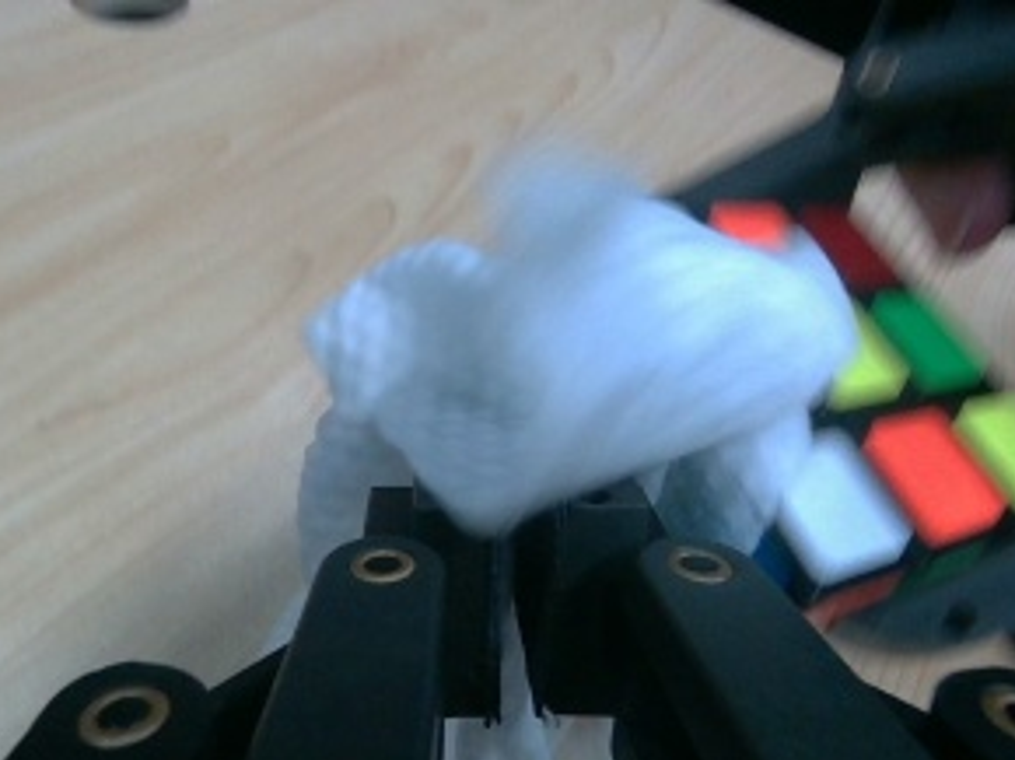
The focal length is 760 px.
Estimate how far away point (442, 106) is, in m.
0.313
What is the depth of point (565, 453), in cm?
7.9
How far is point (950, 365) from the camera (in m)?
0.101
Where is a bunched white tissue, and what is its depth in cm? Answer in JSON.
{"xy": [579, 372], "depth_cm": 7.8}
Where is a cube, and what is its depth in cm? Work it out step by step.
Location: (922, 422)
Edges: (893, 415), (973, 535)
Size in the image = √((973 - 893)² + (535 - 415)²) = 144 px
Physical size ≈ 1.6 cm
Distance from the camera = focal length × physical size / size in the image = 760 × 1.6 / 144 = 8.4 cm
